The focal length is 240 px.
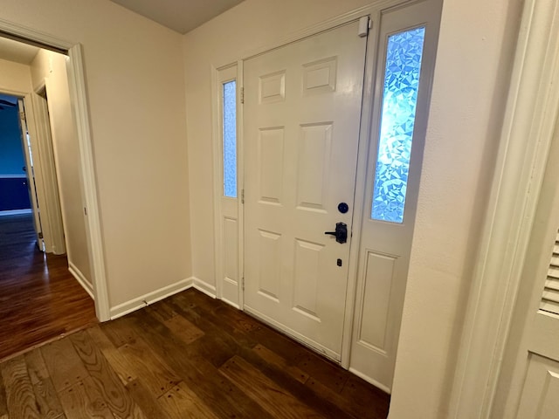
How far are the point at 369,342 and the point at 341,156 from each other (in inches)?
45.1

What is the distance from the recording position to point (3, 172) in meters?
5.70

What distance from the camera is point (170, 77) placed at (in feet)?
7.20

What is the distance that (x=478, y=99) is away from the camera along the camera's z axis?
2.02 ft

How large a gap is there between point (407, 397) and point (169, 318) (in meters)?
1.89

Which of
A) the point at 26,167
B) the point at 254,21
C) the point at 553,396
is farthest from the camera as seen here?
the point at 26,167

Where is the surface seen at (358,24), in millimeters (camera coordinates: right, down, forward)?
(420, -982, 1284)

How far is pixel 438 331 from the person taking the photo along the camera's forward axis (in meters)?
0.74

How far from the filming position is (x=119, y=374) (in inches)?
59.4

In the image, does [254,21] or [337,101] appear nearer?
[337,101]

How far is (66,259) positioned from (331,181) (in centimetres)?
369

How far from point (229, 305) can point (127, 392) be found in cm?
97

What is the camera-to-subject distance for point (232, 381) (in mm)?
1485

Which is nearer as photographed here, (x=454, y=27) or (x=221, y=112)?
(x=454, y=27)

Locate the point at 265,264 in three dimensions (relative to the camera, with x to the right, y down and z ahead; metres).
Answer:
(-0.12, 0.44, 1.95)

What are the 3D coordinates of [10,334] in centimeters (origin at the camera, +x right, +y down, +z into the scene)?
(-203, 95, 182)

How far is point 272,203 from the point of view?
1.82 m

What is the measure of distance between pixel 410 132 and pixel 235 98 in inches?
53.1

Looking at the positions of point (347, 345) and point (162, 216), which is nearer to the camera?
point (347, 345)

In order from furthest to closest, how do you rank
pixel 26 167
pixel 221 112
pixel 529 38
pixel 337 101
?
pixel 26 167 > pixel 221 112 > pixel 337 101 > pixel 529 38

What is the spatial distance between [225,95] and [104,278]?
5.95 ft

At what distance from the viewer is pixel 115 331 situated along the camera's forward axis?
6.24 ft

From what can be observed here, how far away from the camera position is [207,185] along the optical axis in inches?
89.9
